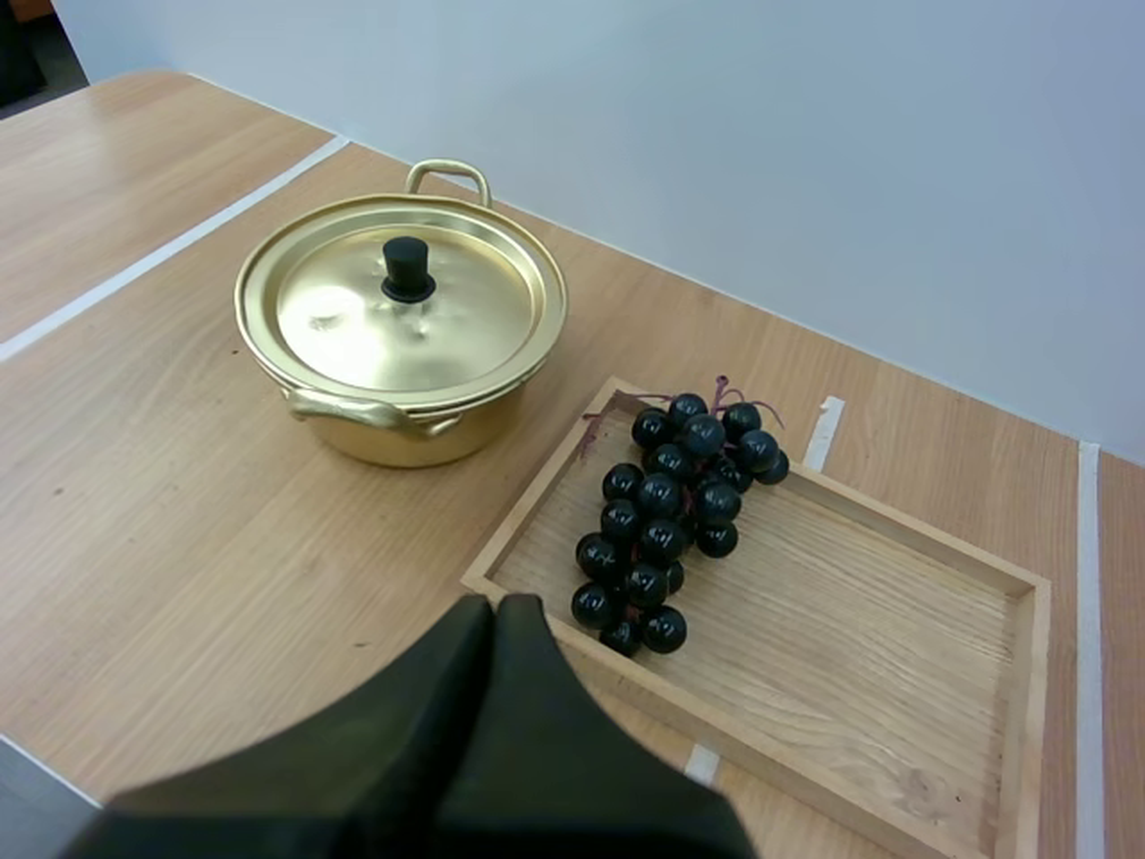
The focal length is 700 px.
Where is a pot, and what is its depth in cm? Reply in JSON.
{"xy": [401, 342], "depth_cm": 34.3}
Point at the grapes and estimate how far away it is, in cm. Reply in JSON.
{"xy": [673, 505], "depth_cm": 32.3}
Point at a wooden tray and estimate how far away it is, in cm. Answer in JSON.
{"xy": [877, 679], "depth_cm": 33.1}
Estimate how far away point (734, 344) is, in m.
0.486
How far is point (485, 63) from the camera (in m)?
0.484
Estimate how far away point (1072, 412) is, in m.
0.456
